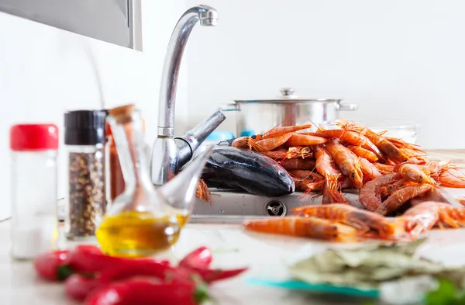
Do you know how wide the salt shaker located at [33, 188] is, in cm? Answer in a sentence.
Edge to edge, the salt shaker located at [33, 188] spans 4.8 cm.
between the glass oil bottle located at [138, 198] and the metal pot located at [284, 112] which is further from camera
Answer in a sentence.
For the glass oil bottle located at [138, 198] versus the metal pot located at [284, 112], the deeper object is the metal pot.
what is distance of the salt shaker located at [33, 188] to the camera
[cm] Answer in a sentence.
The depth of the salt shaker located at [33, 188] is 101.9 cm.
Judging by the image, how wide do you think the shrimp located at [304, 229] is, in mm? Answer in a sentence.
The estimated width of the shrimp located at [304, 229] is 22 mm.
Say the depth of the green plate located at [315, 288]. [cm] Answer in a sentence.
Looking through the camera, the green plate located at [315, 288] is about 85.9 cm away.
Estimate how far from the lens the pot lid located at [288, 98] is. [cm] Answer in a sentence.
The range from the camera to the pot lid located at [288, 98] is 229.4 cm.
